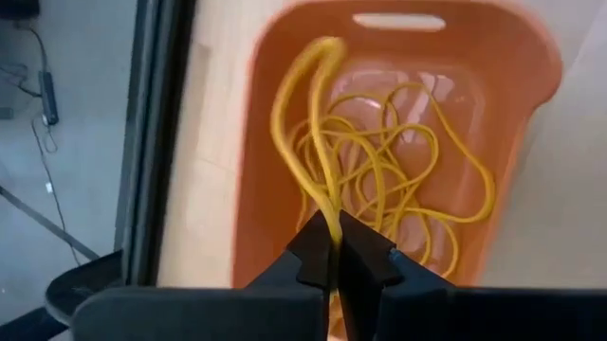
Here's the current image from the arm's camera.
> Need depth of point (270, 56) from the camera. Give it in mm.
124mm
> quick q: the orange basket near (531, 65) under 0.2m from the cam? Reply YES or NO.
YES
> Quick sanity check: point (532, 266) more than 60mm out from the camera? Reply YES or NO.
YES
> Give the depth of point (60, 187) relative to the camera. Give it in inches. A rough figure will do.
73in
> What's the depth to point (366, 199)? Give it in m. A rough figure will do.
0.16m
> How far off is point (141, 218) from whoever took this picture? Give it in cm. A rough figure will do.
23cm
